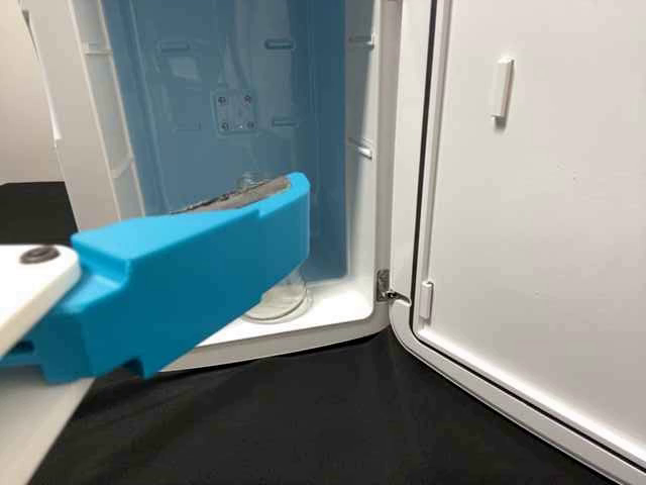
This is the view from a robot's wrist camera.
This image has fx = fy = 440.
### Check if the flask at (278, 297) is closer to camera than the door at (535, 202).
No

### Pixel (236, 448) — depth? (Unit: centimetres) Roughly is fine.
34 centimetres

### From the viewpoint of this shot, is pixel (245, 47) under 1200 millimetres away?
Yes

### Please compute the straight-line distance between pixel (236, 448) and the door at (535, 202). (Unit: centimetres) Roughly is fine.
28 centimetres

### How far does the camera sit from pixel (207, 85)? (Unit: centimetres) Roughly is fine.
51 centimetres

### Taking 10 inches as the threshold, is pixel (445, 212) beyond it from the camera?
Yes

